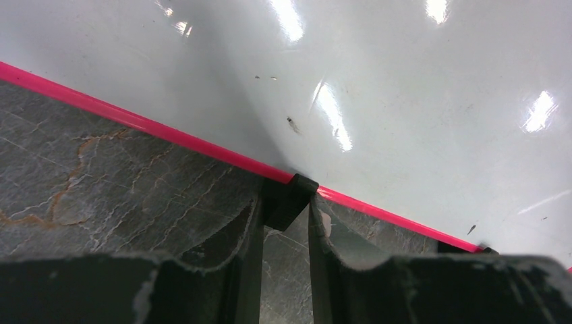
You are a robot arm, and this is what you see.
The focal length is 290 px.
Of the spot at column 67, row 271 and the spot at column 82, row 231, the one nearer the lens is the spot at column 67, row 271.
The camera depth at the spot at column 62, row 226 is 5 inches.
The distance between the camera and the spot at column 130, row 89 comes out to 5 inches.
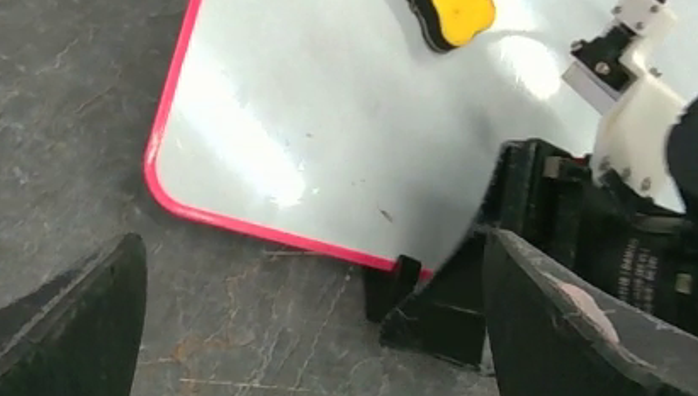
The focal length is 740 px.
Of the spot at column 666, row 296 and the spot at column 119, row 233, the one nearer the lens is the spot at column 666, row 296.
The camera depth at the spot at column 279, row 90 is 15 inches.
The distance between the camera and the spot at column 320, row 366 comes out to 14 inches.
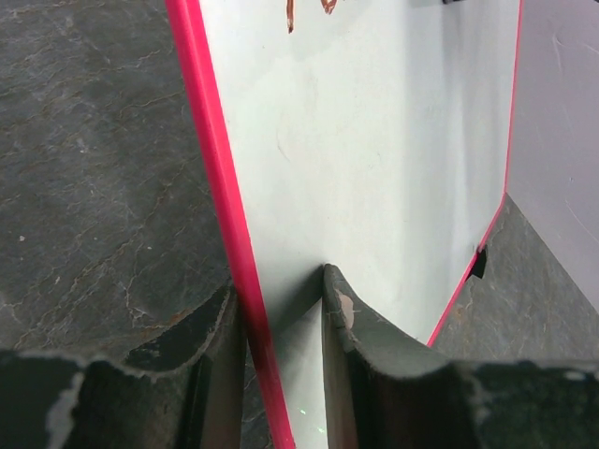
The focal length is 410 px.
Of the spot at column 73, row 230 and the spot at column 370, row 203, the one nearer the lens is the spot at column 370, row 203.
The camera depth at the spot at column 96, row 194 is 9 inches.
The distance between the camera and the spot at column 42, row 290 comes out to 8 inches.
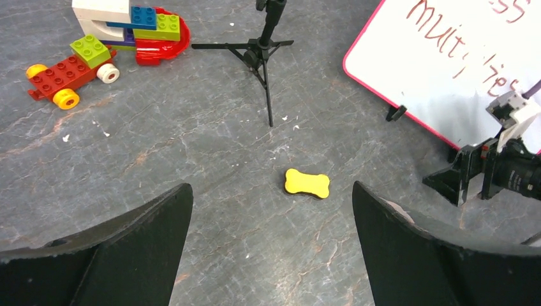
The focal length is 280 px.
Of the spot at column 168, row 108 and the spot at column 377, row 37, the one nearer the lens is the spot at column 168, row 108.
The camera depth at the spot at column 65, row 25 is 16 inches.
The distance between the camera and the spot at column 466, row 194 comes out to 17 inches.
